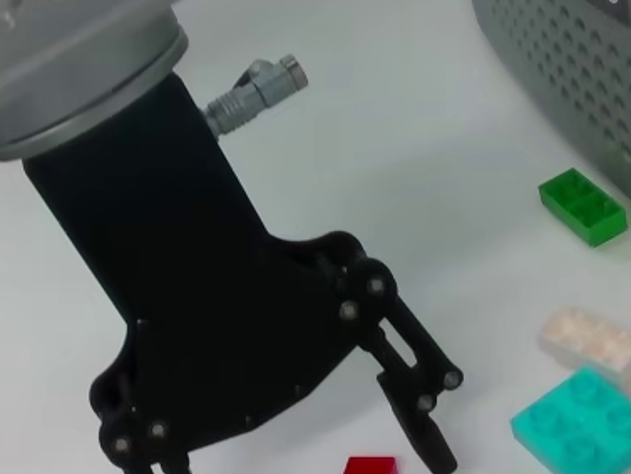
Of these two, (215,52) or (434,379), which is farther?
(215,52)

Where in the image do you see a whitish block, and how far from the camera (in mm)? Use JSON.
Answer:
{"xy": [598, 339], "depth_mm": 336}

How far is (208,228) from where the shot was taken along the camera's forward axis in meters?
0.23

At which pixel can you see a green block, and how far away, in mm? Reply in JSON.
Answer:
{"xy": [581, 206], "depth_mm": 375}

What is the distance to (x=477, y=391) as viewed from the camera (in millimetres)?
347

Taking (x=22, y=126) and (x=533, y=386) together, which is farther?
(x=533, y=386)

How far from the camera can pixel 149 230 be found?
0.727ft

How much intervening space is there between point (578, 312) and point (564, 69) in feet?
0.29

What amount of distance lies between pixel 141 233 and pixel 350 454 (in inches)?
5.97

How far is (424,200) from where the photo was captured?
0.42m

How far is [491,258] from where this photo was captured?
1.269 ft

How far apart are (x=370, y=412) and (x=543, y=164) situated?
130 millimetres

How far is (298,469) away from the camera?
13.65 inches

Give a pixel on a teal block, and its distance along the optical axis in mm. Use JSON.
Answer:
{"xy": [584, 429], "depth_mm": 314}

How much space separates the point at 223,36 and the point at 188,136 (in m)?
0.37

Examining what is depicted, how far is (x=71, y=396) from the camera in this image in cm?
40.6

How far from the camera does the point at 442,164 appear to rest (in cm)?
43.4

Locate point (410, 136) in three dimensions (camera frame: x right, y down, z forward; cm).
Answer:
(4.2, -4.5, 45.3)

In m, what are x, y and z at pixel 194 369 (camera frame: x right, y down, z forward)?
(-0.029, 0.032, 0.242)

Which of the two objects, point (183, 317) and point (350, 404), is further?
point (350, 404)
